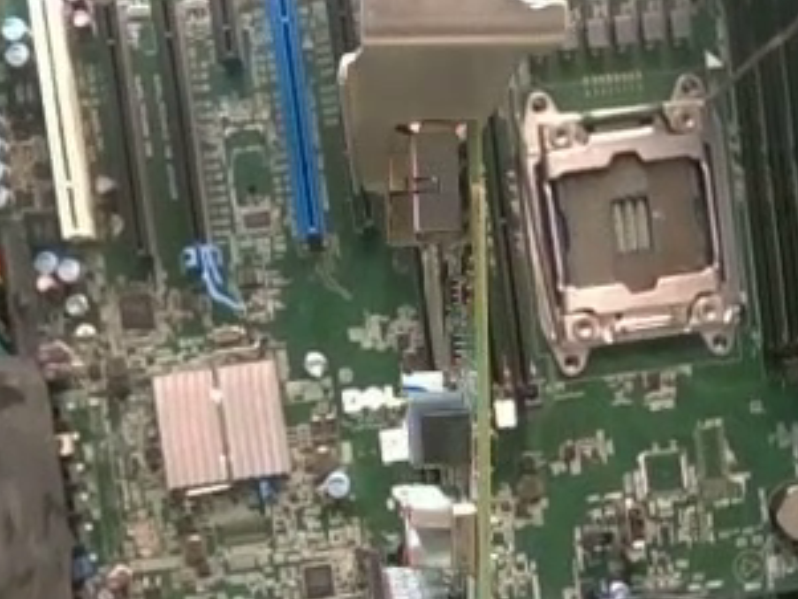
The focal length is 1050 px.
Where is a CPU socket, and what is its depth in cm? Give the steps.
Position in the image: (632, 234)
Edges: (614, 110), (644, 339)
Span in pixels = √((644 − 614)² + (339 − 110)²) = 231 px
True span ≈ 8.3 cm
Depth = focal length × true span / span in pixels = 1050 × 8.3 / 231 = 37.7 cm
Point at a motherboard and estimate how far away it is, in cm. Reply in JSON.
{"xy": [261, 359], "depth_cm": 37.9}
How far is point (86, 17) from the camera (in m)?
0.365
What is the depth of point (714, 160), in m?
0.379
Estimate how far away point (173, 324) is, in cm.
37.8
